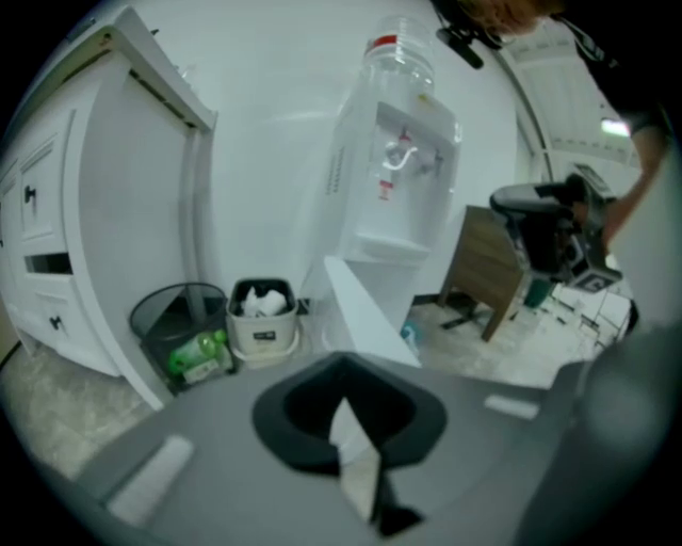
Operator: If you measured from the camera, would the dispenser or the surface at (310, 158) be closer?
Robot: the dispenser
Operator: How far is the surface at (374, 259) from me, looking through this camera in metres?
Robot: 0.355 metres
Operator: The surface at (250, 231) to the surface at (232, 303), how far in metres?
Robot: 0.271 metres
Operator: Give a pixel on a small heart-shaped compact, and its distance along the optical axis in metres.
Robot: not in the image
